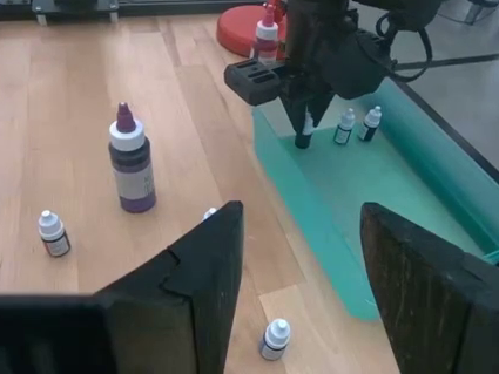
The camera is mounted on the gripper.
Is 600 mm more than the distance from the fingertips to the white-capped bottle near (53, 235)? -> Yes.
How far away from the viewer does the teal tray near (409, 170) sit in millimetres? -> Roughly 464 mm.
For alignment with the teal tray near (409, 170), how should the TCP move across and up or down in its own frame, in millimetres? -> The gripper should go 164 mm to the right and 117 mm down.
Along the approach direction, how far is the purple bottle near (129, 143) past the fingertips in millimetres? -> 203 mm along the approach axis.
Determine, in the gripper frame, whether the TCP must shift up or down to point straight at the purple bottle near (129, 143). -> It's down in the gripper's frame.
